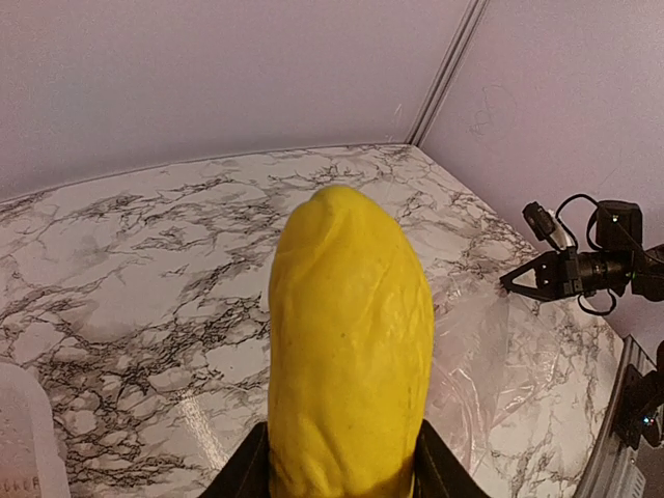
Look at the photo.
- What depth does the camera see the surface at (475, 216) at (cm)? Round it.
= 69
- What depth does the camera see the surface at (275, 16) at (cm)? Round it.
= 45
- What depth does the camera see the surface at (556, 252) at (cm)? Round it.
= 42
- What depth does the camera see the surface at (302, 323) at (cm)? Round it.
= 7
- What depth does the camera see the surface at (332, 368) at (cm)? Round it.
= 7
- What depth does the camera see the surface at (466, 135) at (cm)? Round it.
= 79
